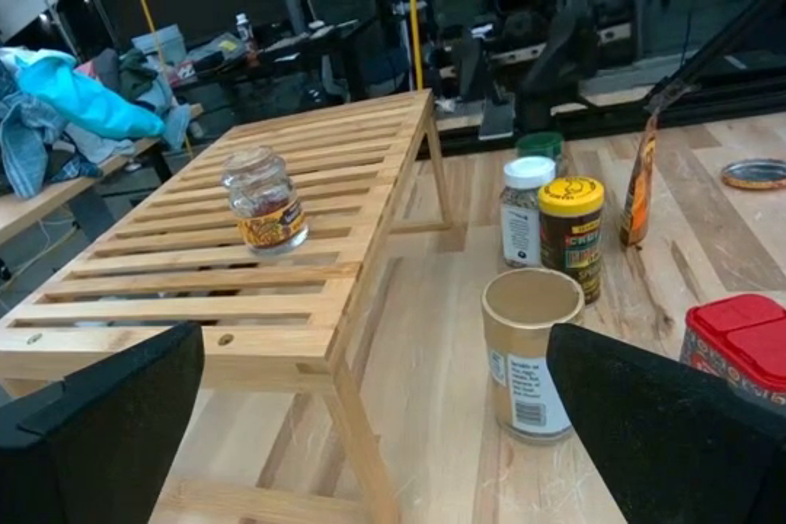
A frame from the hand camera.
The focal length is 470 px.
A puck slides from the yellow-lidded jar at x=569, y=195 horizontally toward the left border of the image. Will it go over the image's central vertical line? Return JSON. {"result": "yes"}
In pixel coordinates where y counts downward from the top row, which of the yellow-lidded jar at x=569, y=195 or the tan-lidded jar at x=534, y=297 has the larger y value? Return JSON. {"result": "the tan-lidded jar"}
